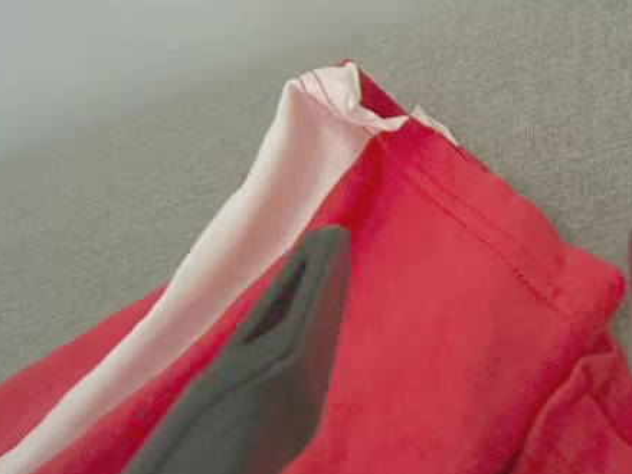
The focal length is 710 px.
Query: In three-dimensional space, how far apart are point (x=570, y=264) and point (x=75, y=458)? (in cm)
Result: About 13.7 centimeters.
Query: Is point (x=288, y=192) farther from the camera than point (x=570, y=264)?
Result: Yep.
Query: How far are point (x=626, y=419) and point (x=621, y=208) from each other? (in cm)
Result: About 6.2 centimeters.
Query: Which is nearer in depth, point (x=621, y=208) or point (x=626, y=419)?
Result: Point (x=626, y=419).
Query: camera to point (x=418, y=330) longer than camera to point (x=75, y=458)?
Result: Nope.
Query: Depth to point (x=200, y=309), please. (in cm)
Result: About 21.2 centimeters.
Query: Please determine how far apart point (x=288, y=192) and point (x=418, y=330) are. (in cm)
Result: About 5.8 centimeters.
